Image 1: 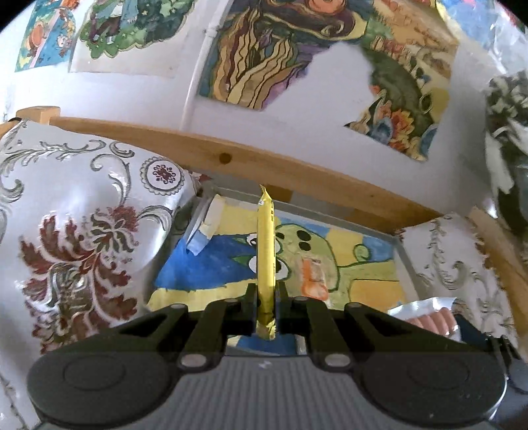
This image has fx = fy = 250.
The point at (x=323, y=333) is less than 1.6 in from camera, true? no
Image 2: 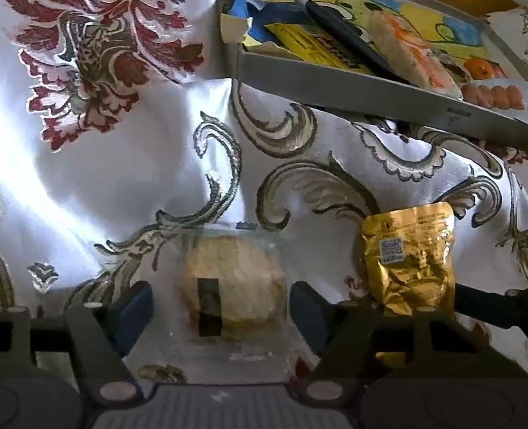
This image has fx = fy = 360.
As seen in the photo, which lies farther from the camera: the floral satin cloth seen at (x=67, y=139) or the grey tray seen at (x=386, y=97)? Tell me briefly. The grey tray, I'd say.
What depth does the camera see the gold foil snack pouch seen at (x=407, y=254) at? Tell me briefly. About 7 in.
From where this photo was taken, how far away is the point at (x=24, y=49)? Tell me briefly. Depth: 6 in.
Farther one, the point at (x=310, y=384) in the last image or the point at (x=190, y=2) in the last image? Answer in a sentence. My answer is the point at (x=190, y=2) in the last image.
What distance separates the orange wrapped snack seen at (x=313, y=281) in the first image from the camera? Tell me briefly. Around 11 in.
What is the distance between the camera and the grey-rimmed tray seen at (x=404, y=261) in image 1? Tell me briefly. Looks like 15 in.
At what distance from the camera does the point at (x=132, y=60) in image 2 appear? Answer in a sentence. It's 7 in away.
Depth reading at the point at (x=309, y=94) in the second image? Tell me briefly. Roughly 9 in from the viewpoint.
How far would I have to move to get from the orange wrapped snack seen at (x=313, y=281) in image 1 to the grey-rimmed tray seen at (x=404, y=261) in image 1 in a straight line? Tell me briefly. 8 in
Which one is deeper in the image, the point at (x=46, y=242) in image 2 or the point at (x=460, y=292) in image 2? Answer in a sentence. The farther one is the point at (x=460, y=292) in image 2.
